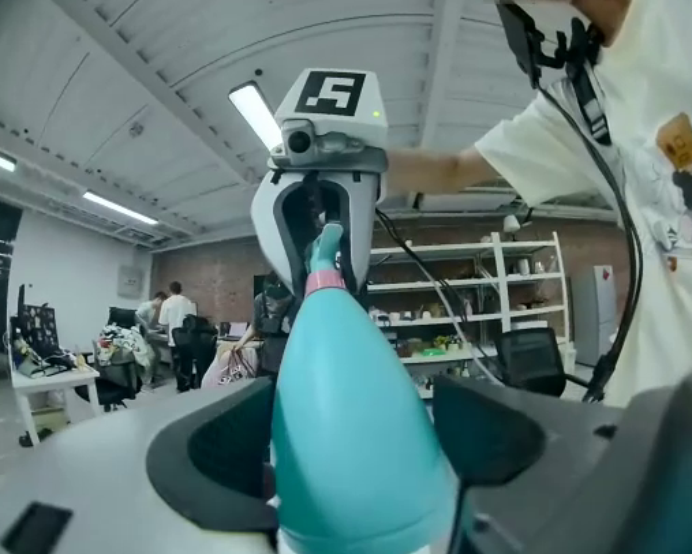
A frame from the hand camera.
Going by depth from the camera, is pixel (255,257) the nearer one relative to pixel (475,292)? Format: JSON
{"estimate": false}
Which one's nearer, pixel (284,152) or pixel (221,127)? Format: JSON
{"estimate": "pixel (284,152)"}
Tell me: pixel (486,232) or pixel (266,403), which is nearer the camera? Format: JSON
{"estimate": "pixel (266,403)"}
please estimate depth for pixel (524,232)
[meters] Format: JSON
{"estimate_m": 2.60}
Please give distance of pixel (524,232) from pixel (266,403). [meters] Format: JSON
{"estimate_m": 3.87}
